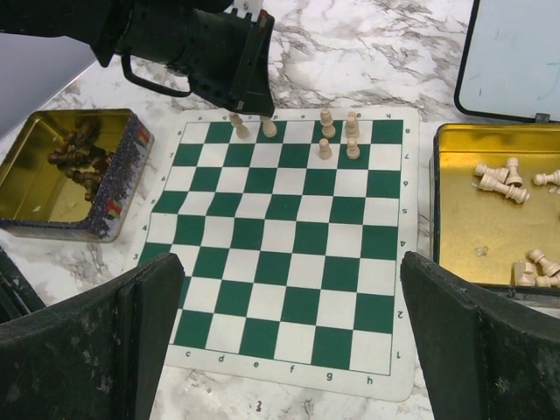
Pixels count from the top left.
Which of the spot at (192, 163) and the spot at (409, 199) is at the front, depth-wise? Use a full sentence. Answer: Of the spot at (409, 199) and the spot at (192, 163), the one nearer the lens is the spot at (409, 199).
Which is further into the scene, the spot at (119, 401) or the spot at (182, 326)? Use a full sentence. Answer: Between the spot at (119, 401) and the spot at (182, 326), the greater distance from the camera belongs to the spot at (182, 326).
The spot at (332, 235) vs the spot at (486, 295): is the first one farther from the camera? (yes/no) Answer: Yes
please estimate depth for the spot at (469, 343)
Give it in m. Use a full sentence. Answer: From the viewpoint of this photo, the spot at (469, 343) is 0.085 meters away.
